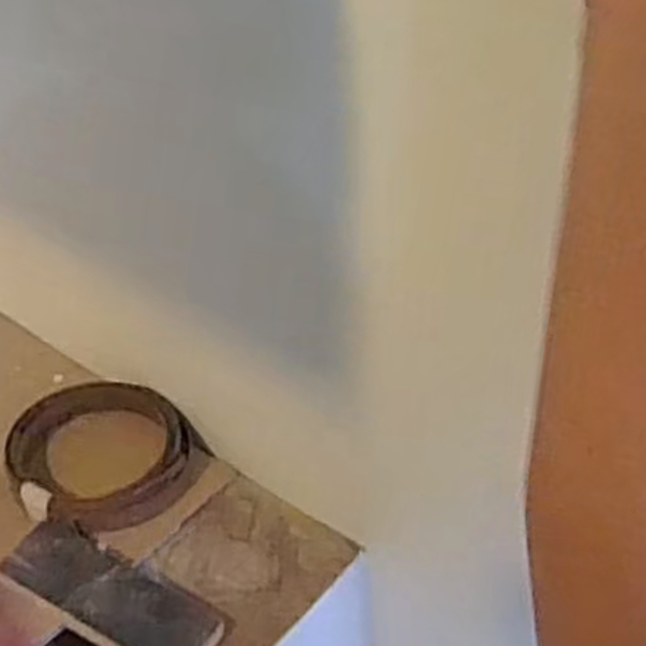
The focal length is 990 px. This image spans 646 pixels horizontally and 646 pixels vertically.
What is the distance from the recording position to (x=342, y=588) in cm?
77.4

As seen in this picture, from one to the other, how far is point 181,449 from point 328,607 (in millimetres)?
184

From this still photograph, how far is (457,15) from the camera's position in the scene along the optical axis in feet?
1.47

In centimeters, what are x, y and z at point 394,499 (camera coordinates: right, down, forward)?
(6.3, 15.5, 86.7)

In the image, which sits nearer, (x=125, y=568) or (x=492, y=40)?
(x=492, y=40)

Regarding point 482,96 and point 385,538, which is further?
point 385,538

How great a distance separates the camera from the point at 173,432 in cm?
85.0

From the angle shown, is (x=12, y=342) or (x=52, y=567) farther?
(x=12, y=342)

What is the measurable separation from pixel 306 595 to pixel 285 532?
0.06 meters

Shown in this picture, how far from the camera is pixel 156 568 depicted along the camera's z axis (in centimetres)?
78.5

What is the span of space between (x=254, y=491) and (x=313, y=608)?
123 mm

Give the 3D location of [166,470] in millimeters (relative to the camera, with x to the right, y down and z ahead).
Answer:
(-130, 123, 833)

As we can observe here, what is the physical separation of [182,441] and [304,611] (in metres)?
0.18

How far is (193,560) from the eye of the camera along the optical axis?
0.79 m

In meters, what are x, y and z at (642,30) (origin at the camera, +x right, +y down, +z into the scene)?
(0.083, -0.076, 0.253)

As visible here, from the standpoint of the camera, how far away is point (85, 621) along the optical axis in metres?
0.74

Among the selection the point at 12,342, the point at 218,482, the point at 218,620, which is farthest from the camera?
the point at 12,342

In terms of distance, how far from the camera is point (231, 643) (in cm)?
73.7

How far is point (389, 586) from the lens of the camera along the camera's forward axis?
88.4 cm

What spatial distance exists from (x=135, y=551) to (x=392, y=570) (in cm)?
22.9

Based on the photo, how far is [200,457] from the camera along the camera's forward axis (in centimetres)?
85.4

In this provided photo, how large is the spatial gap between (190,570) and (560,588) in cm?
49.0

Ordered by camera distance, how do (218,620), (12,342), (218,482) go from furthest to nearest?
(12,342) > (218,482) > (218,620)
